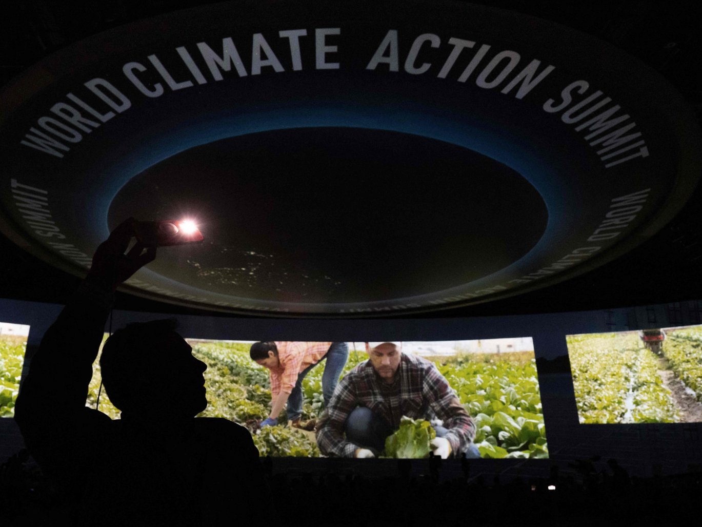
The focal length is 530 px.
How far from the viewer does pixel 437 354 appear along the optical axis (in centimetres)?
1932

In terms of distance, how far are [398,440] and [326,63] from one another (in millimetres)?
14835

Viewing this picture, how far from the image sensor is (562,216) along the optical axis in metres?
9.86

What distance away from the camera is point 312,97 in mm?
6761

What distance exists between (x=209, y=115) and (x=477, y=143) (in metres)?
3.81

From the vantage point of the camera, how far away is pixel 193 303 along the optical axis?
1575 cm

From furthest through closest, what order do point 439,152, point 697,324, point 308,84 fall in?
point 697,324
point 439,152
point 308,84

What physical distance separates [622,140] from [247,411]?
14.8 metres

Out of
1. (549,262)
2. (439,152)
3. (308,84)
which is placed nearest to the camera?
(308,84)

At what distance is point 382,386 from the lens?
18.9 m

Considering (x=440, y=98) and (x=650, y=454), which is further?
(x=650, y=454)

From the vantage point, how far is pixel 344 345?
19307mm

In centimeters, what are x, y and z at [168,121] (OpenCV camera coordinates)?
(-246, -191, 698)

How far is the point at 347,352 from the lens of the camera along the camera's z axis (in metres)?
19.2

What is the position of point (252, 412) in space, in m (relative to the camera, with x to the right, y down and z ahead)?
(-3.45, 5.20, 18.26)

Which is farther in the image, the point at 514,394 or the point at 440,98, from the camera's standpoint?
the point at 514,394

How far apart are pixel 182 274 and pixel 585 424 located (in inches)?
564

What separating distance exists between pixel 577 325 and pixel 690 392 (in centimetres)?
384

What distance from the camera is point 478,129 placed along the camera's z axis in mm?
7391

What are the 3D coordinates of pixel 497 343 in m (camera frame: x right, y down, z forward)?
(5.30, 2.90, 19.32)

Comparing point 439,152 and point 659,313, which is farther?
point 659,313

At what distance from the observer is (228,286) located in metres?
13.4

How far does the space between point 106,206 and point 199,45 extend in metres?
4.72
